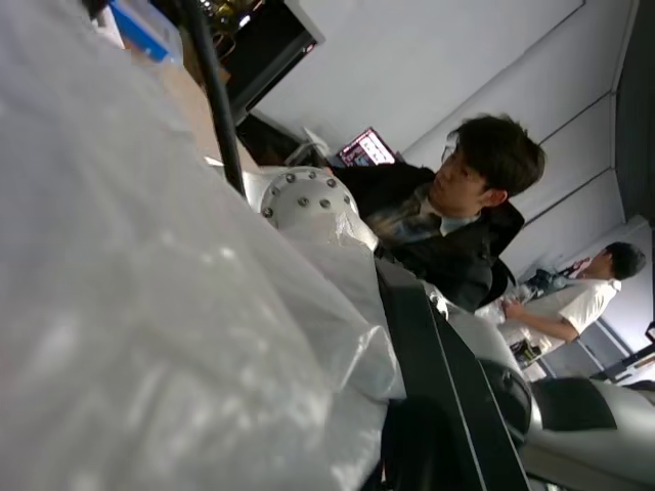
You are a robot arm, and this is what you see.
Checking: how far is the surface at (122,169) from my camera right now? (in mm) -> Roughly 64 mm.
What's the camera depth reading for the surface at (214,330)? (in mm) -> Roughly 64 mm.
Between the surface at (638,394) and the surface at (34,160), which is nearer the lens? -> The surface at (34,160).
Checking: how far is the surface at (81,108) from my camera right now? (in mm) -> Roughly 67 mm.
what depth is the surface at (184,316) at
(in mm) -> Roughly 62 mm.
